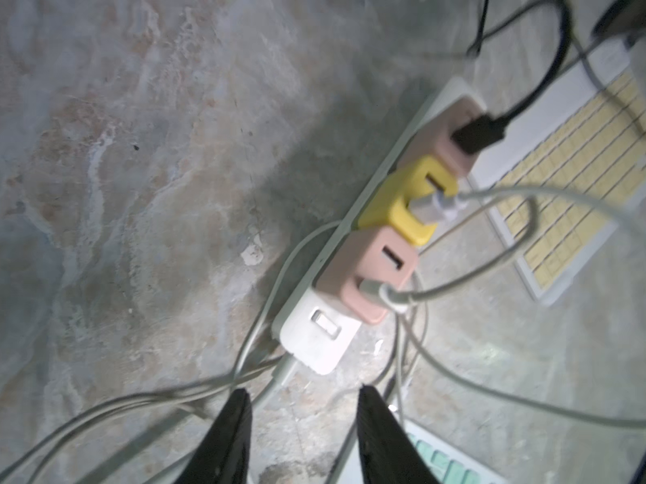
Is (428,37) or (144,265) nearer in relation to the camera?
(144,265)

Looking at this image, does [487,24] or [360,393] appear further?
[487,24]

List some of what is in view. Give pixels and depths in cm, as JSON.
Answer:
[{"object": "yellow keyboard", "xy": [574, 175], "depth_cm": 27.9}, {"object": "white power strip", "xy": [314, 334], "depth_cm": 15.6}]

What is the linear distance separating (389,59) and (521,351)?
0.839ft

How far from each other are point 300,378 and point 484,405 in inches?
6.25

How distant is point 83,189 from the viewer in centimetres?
14.9

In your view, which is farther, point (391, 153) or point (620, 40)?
point (620, 40)

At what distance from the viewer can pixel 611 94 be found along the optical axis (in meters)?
0.304

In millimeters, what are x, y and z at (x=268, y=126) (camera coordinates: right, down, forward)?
(-39, -75, 188)

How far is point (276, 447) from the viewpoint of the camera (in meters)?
0.176

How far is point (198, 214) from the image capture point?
169 mm

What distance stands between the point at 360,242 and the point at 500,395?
0.659 feet

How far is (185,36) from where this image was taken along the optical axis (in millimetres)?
174

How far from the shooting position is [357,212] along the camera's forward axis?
0.662 feet

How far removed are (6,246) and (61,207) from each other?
32mm

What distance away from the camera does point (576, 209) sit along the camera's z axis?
27.7 centimetres

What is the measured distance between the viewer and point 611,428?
277 mm

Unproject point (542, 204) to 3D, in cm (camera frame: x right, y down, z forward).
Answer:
(19.7, -3.1, 26.2)
